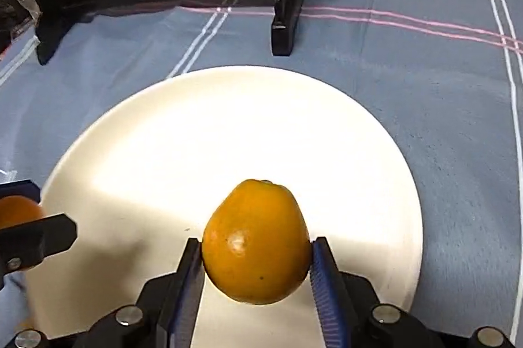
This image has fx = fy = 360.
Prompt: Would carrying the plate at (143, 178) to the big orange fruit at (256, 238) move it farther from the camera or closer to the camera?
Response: Closer

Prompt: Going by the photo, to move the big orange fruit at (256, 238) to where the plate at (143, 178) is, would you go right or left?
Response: Left

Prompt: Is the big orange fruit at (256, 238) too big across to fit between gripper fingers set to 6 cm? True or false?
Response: False

